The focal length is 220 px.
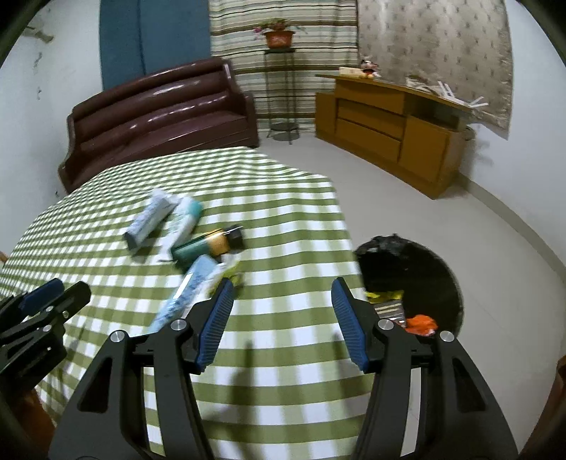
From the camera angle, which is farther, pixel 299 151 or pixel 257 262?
pixel 299 151

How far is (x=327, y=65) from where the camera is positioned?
5.629ft

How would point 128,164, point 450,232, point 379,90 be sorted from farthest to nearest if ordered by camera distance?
point 379,90, point 450,232, point 128,164

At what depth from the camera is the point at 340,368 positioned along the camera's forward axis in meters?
0.116

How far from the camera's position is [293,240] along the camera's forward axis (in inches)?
8.04

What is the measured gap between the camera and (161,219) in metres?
0.242

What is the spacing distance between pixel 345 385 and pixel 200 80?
242.3 centimetres

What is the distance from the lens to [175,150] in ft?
4.944

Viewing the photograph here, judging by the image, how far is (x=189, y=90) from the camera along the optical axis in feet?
5.572

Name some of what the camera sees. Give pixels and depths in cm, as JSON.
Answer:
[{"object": "blue tube", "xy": [191, 287], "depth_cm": 16.2}, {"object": "black trash bag", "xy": [407, 269], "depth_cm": 33.5}]

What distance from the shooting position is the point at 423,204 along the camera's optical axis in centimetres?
117.5

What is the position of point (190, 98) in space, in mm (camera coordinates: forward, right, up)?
(1756, -935, 1299)

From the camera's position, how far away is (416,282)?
334 millimetres

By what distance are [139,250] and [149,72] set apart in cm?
237.8

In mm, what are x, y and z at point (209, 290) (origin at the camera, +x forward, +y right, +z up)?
(160, -58, -48)

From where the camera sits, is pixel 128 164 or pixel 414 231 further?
pixel 414 231

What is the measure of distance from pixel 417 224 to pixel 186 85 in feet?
7.472

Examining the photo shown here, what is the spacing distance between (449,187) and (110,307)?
1.929 metres
